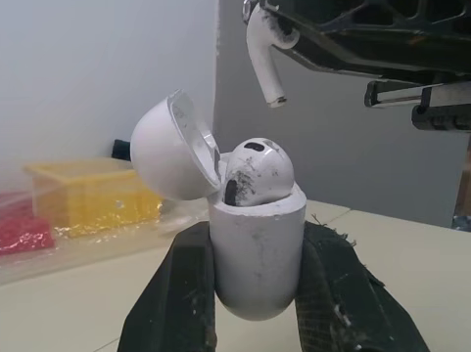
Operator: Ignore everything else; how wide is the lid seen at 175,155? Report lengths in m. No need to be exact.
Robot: 0.02 meters.
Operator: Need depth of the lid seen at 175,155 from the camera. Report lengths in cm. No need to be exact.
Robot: 7 centimeters.
